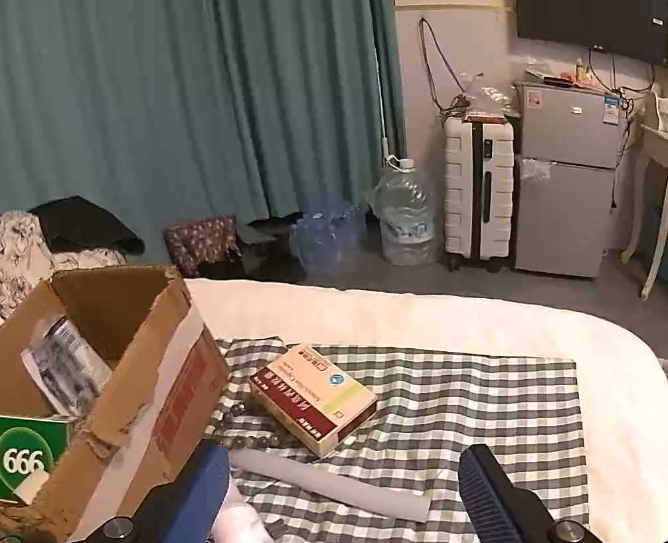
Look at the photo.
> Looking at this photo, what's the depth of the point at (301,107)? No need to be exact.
I'd say 202 cm.
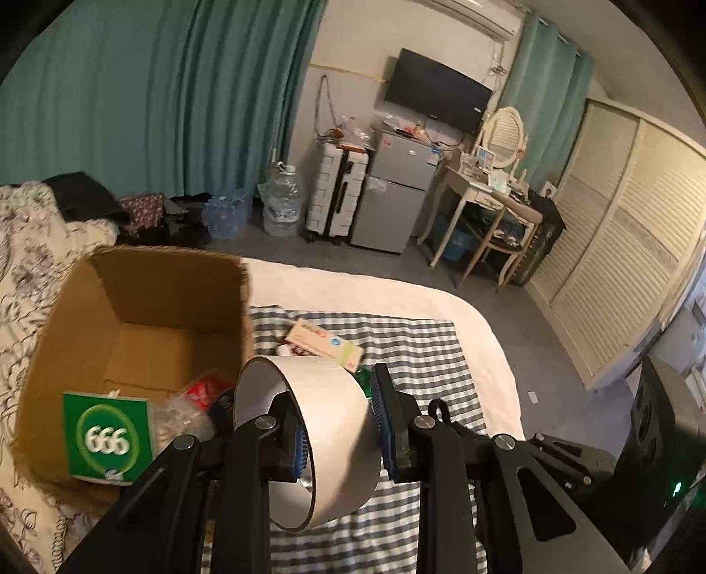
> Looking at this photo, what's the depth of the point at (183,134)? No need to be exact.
I'd say 145 cm.
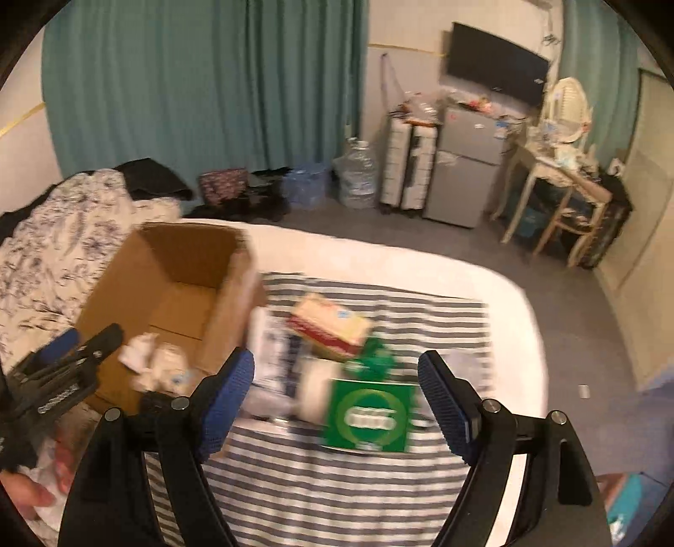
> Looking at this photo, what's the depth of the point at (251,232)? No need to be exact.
I'd say 53 cm.
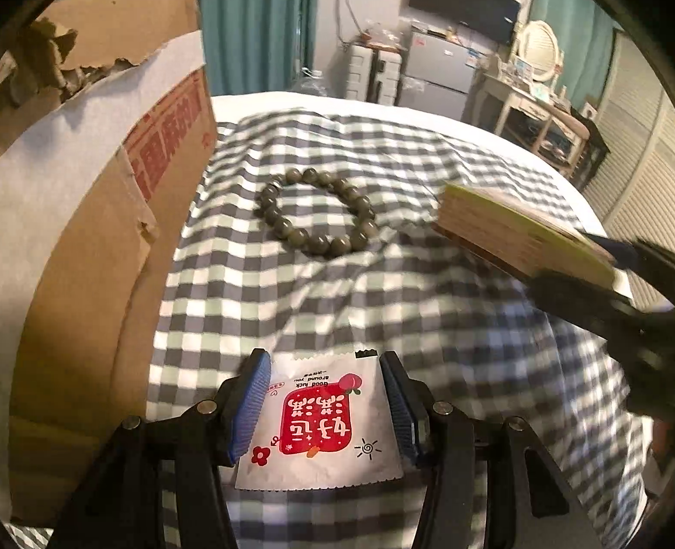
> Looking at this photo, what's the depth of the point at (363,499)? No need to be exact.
I'd say 8 cm.
